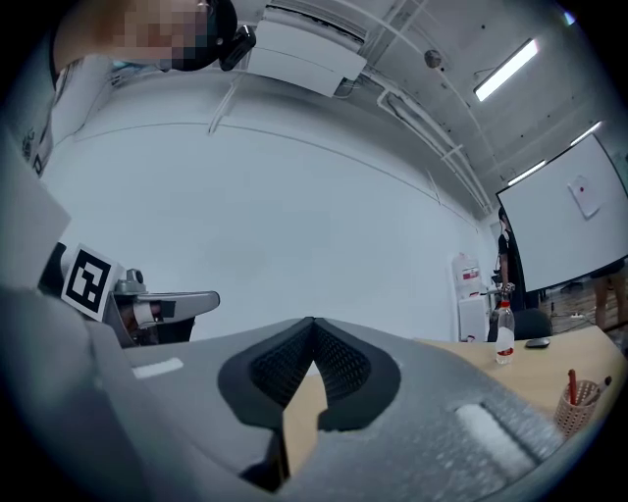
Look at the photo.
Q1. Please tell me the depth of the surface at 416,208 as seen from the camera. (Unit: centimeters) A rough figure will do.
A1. 126

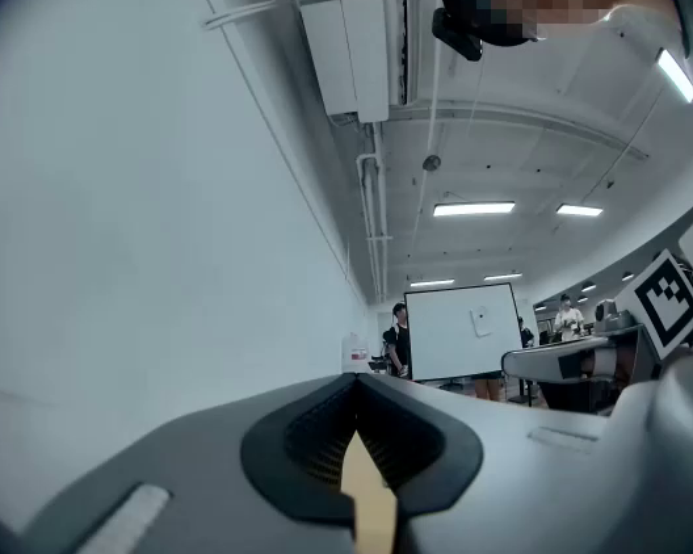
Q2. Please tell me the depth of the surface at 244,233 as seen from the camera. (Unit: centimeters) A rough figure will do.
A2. 69

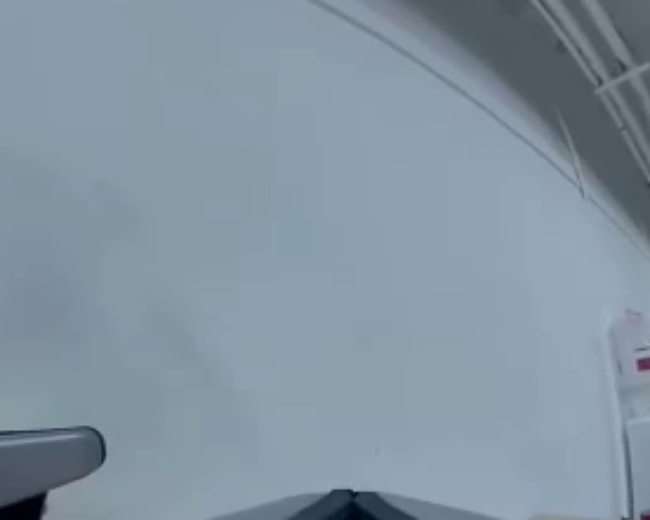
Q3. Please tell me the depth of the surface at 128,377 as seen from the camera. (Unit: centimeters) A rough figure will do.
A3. 39

